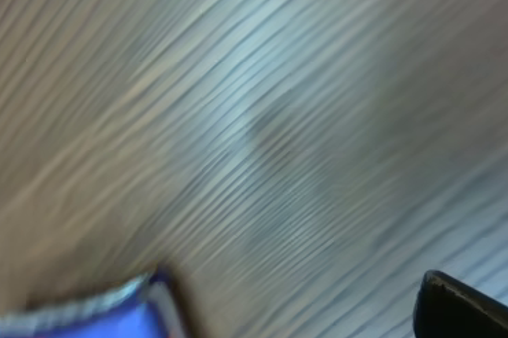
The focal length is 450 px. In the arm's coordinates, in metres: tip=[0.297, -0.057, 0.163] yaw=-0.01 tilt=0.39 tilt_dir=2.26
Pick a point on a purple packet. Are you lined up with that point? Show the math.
Purple packet: at (109, 337)
Spot straight below the gripper: (274, 153)
Error right in the picture ~ -0.083 m
Error up in the picture ~ -0.100 m
Picture right, in the arm's axes = (cos(yaw), sin(yaw)) = (cos(-0.01), sin(-0.01)) = (1.000, -0.010)
Picture up, in the arm's axes = (-sin(yaw), cos(yaw)) = (0.010, 1.000)
Move = error right * picture right + error up * picture up = -0.083 * (1.000, -0.010) + (-0.100) * (0.010, 1.000) = (-0.084, -0.099) m
Goal = tip + move = (0.297, -0.057) + (-0.084, -0.099) = (0.213, -0.156) m
Distance to move = sqrt((-0.084)**2 + (-0.099)**2) = 0.130 m
Lined up (within 0.02 m)? 0.130 >= 0.02, so no
